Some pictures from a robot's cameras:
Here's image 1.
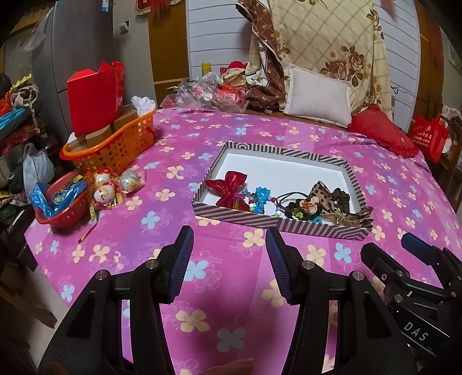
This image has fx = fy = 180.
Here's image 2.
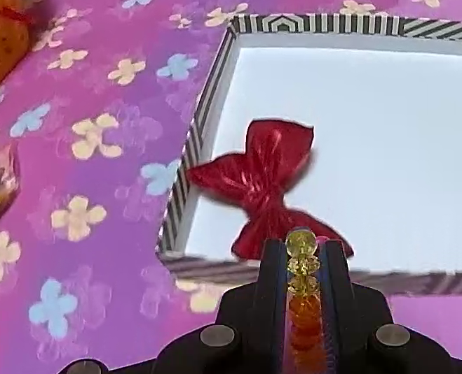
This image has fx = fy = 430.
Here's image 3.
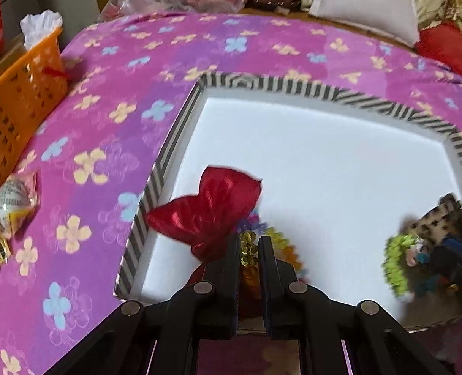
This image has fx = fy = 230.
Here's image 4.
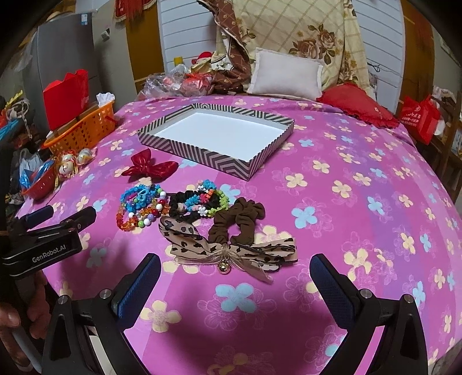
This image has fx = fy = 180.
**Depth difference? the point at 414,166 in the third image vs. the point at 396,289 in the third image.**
6.5 centimetres

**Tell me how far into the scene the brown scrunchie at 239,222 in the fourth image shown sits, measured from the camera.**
20.0 centimetres

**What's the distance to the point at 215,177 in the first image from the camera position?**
39.5 centimetres

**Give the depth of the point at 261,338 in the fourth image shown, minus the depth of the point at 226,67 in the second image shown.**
-20.8 centimetres

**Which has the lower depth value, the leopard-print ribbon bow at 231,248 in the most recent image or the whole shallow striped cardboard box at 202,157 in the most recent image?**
the leopard-print ribbon bow

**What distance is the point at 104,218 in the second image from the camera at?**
29.8 centimetres

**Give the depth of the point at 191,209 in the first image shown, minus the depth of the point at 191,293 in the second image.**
7.8 centimetres

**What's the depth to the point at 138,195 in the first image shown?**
36.4 centimetres

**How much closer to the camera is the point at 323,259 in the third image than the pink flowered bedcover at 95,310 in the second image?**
9.8 centimetres

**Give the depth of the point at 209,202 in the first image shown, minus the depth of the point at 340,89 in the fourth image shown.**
-29.8 centimetres

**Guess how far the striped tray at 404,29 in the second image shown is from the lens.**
32.4 centimetres

